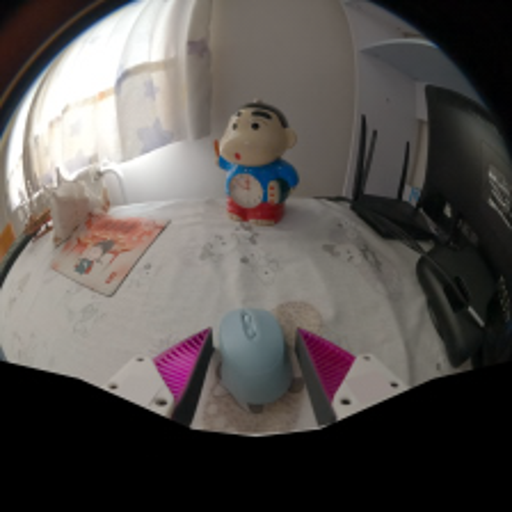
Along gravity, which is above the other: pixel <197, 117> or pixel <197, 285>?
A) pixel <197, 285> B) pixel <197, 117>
B) pixel <197, 117>
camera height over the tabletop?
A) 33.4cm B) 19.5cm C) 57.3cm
B) 19.5cm
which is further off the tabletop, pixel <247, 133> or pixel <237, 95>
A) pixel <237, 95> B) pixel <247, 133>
A) pixel <237, 95>
